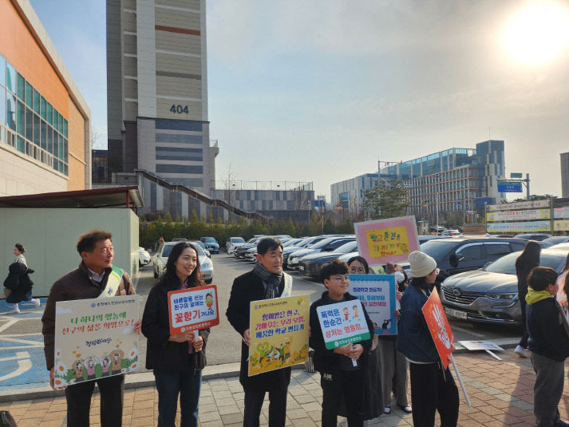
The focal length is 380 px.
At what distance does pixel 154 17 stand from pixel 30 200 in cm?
6206

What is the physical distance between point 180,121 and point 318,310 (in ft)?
216

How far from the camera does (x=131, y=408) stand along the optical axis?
4.30 m

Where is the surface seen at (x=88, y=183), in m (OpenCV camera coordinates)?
(-15.89, -2.46, 30.71)

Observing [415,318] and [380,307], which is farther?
[380,307]

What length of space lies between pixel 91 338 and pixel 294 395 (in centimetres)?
261

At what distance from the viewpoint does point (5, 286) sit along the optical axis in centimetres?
958

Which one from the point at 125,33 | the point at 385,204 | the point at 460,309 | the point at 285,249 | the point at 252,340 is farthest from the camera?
the point at 125,33

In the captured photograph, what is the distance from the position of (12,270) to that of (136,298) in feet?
26.8

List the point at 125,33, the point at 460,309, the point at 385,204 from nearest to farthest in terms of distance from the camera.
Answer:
the point at 460,309 → the point at 385,204 → the point at 125,33

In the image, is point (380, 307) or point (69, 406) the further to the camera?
point (380, 307)

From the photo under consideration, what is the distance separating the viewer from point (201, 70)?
6556 centimetres

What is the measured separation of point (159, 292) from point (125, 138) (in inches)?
2739

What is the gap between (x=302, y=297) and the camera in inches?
124

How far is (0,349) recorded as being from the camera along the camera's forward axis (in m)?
6.63

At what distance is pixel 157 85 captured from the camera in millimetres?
63022

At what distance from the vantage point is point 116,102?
7302 centimetres

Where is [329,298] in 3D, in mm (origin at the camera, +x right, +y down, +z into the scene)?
(383, 733, 3254)

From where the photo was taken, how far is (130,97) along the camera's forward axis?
65.9 m

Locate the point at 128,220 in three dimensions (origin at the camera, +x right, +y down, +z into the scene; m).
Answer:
(-5.20, 0.24, 12.57)

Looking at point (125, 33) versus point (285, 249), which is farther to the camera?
point (125, 33)

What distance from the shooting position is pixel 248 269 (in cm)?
2016

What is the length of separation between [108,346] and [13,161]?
15.4 metres
